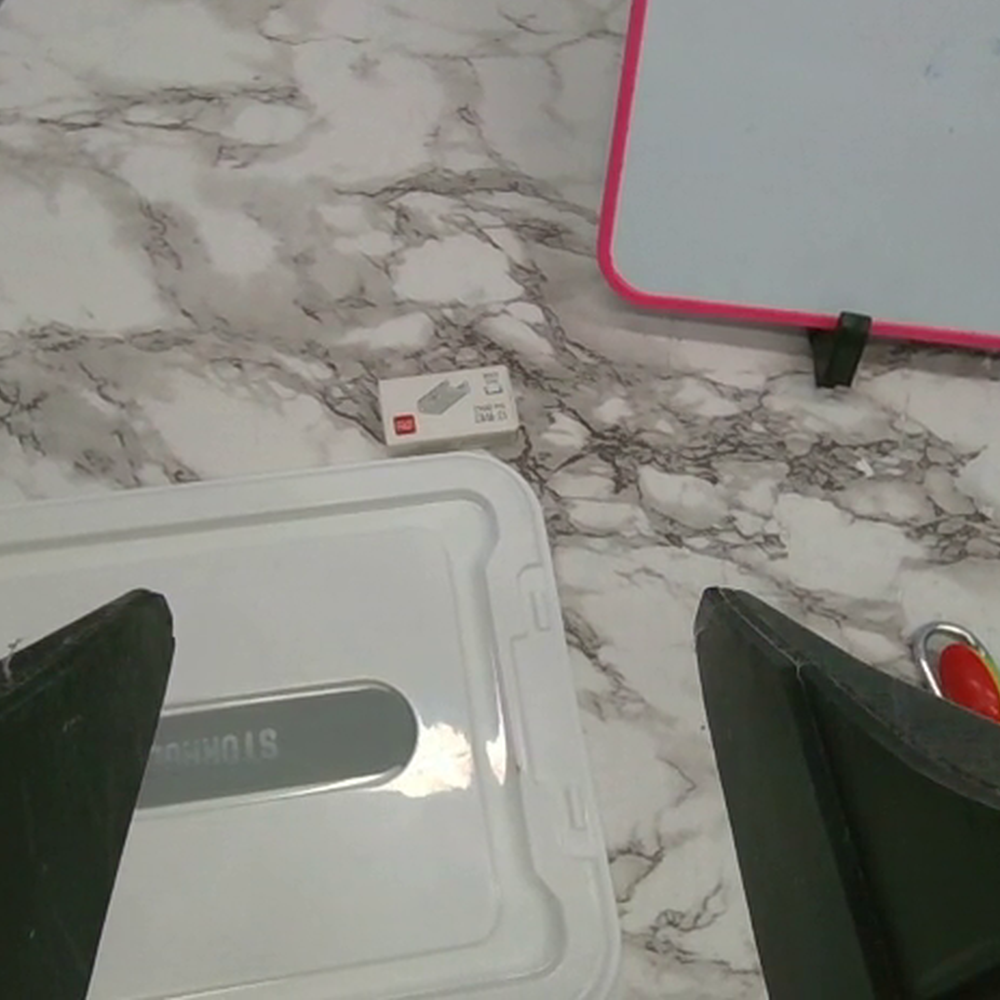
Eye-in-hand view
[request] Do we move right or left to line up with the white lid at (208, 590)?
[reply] Left
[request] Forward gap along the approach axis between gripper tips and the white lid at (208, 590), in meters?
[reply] 0.122 meters
